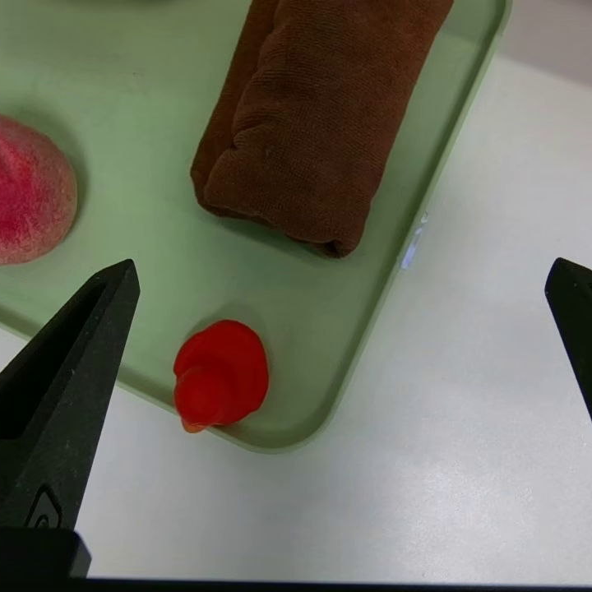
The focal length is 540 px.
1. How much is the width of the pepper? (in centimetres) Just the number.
4.3
